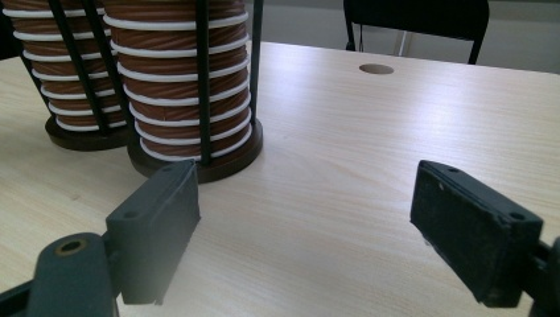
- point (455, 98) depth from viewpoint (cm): 32.9
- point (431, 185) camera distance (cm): 8.8
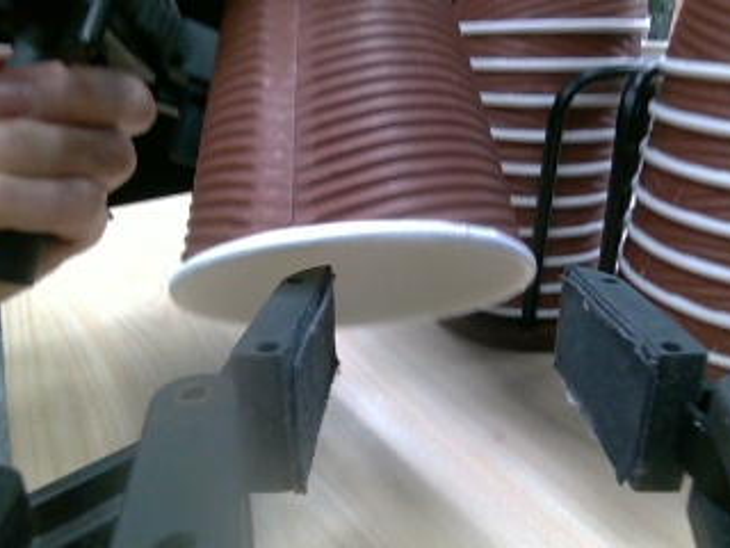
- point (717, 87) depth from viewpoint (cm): 13.5
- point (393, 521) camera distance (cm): 16.0
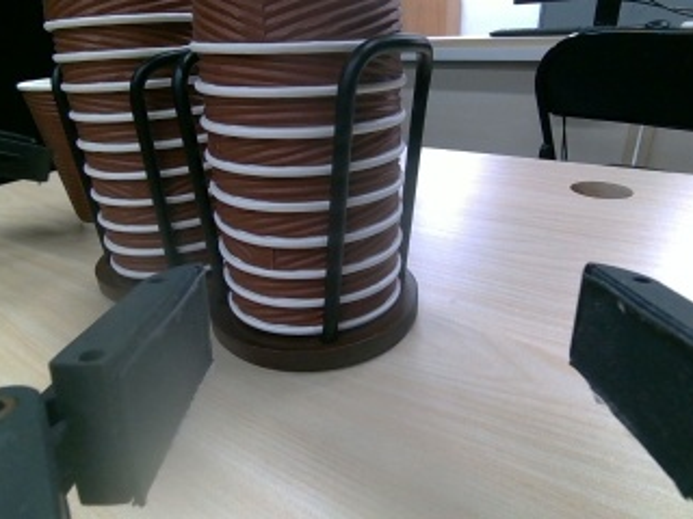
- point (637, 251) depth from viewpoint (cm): 29.7
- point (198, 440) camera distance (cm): 17.5
